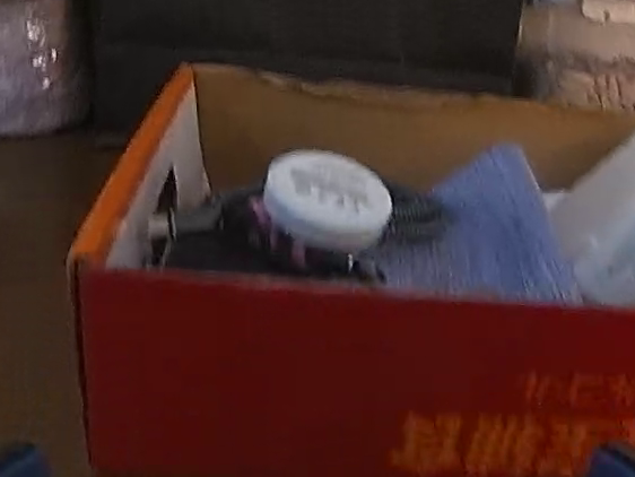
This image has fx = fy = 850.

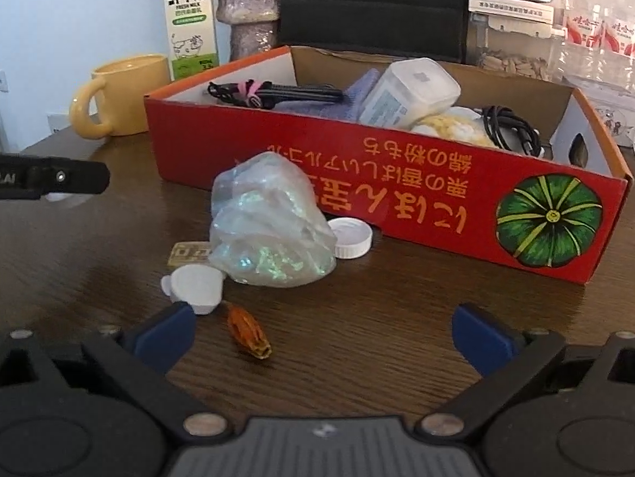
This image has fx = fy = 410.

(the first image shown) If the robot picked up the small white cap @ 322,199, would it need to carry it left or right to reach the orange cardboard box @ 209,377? Left.
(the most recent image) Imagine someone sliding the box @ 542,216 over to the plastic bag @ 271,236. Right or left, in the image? Left.
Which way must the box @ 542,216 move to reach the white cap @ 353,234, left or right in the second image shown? Left.
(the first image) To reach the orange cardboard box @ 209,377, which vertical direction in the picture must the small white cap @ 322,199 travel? Down.
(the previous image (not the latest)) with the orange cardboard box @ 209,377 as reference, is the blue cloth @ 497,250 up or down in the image Up.
